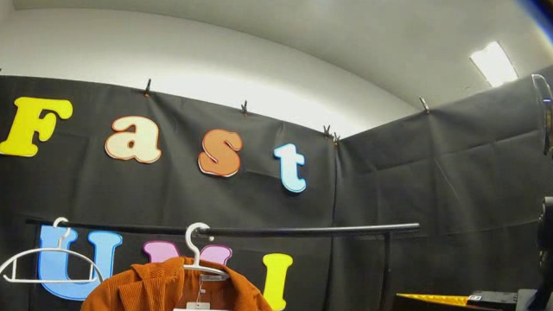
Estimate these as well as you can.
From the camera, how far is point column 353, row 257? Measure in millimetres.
1137 mm

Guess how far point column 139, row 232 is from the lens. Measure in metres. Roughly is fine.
0.49 m

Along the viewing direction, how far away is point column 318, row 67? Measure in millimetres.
2527 mm

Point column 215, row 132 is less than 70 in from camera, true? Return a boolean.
True

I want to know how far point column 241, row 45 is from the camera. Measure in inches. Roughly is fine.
88 in

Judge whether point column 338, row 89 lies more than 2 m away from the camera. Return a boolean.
True

